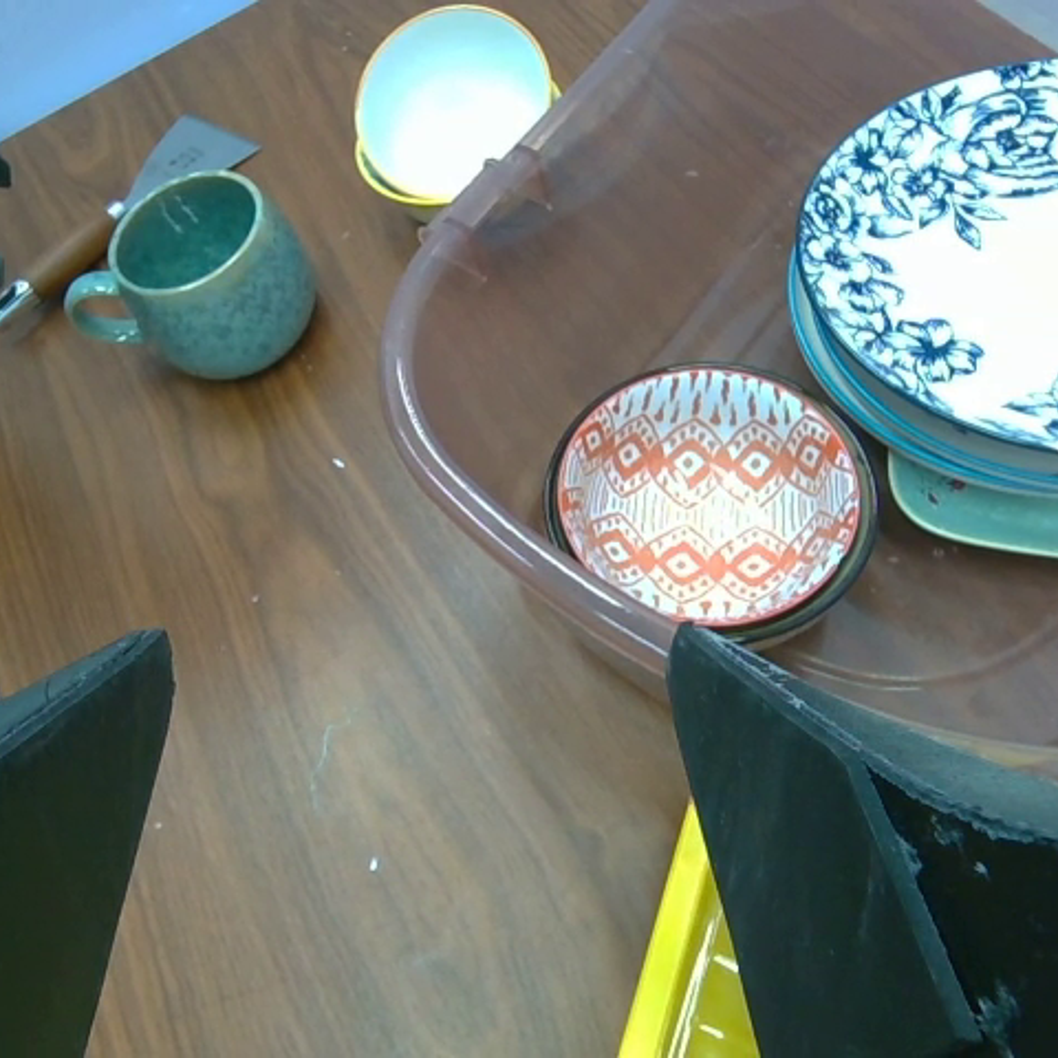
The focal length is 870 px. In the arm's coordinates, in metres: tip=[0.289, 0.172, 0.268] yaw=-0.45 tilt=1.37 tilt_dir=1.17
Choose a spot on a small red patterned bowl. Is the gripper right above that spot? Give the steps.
Small red patterned bowl: pixel (708, 490)
Going straight down, the gripper lands at: (560, 859)
Offset right in the picture ≈ 0.081 m
Offset up in the picture ≈ 0.154 m
Picture right, in the arm's axes = (cos(yaw), sin(yaw)) = (cos(-0.45), sin(-0.45)) = (0.900, -0.435)
Picture up, in the arm's axes = (-sin(yaw), cos(yaw)) = (0.435, 0.900)
Move = offset right · picture right + offset up · picture up = 0.081 · (0.900, -0.435) + 0.154 · (0.435, 0.900) = (0.140, 0.103) m
Goal = tip + move = (0.289, 0.172) + (0.140, 0.103) = (0.429, 0.275) m
Distance to move = √(0.140² + 0.103²) = 0.174 m
Lined up (within 0.02 m)? 0.174 ≥ 0.02, so no
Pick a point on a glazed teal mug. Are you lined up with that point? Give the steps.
Glazed teal mug: pixel (210, 285)
Going straight down, the gripper lands at: (560, 859)
Offset right in the picture ≈ -0.154 m
Offset up in the picture ≈ 0.277 m
Picture right, in the arm's axes = (cos(yaw), sin(yaw)) = (cos(-0.45), sin(-0.45)) = (0.900, -0.435)
Picture up, in the arm's axes = (-sin(yaw), cos(yaw)) = (0.435, 0.900)
Move = offset right · picture right + offset up · picture up = -0.154 · (0.900, -0.435) + 0.277 · (0.435, 0.900) = (-0.018, 0.316) m
Goal = tip + move = (0.289, 0.172) + (-0.018, 0.316) = (0.271, 0.488) m
Distance to move = √((-0.018)² + 0.316²) = 0.317 m
Lined up (within 0.02 m)? 0.317 ≥ 0.02, so no
